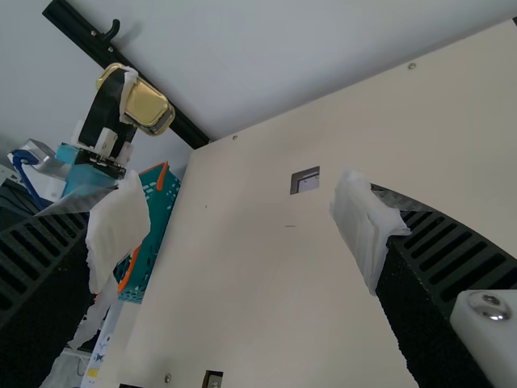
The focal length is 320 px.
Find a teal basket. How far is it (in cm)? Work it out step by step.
Location: (160, 185)
Edges: (127, 300), (164, 162)
Apparent size = sqrt((164 - 127)^2 + (300 - 162)^2) = 143 px
True size ≈ 36.9 cm
Depth = focal length * true size / apparent size = 320 * 36.9 / 143 = 82.6 cm
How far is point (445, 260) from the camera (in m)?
0.07
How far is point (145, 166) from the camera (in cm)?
110.1
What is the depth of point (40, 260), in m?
0.08
